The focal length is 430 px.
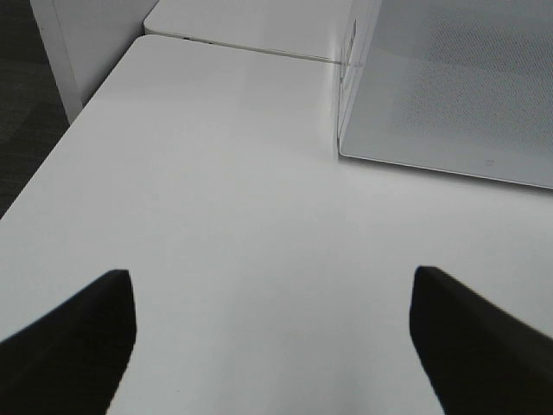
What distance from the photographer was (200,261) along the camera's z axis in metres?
0.41

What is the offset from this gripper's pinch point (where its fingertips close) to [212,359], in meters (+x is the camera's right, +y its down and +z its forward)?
(-0.051, 0.109, 0.233)

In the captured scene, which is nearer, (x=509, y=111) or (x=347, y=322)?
(x=347, y=322)

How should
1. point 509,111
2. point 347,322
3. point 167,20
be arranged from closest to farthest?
point 347,322, point 509,111, point 167,20

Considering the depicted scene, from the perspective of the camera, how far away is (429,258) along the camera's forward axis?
437 mm

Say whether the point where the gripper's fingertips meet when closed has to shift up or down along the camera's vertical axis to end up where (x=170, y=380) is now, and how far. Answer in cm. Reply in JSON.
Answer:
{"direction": "down", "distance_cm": 12.0}

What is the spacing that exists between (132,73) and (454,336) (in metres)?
0.61

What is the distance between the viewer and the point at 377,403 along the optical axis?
13.44 inches

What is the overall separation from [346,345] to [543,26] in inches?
12.78

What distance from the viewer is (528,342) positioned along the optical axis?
8.0 cm

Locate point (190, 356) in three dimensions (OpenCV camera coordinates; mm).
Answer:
(-70, 139, 354)

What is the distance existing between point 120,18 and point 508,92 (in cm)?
52.8

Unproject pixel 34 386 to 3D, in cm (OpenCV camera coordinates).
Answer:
(-4.0, 3.3, 7.2)

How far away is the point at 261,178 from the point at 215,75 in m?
0.22

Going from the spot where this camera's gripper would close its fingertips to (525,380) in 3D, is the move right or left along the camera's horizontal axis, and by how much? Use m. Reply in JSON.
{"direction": "right", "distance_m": 0.042}

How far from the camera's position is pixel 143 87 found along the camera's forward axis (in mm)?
598

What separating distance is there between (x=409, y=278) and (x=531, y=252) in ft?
0.47

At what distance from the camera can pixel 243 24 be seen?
0.74 metres

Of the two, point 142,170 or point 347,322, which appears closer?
point 347,322

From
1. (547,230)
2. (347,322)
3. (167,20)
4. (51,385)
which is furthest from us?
(167,20)

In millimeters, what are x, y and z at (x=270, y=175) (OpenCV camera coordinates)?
(-6, -15, 502)

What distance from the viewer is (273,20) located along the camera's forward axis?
0.76 metres

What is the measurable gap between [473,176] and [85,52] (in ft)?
1.68

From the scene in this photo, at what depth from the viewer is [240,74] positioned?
63.6cm

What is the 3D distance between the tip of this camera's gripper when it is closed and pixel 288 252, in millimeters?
312

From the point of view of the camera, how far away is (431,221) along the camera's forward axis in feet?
1.54

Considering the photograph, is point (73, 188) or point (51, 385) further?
point (73, 188)
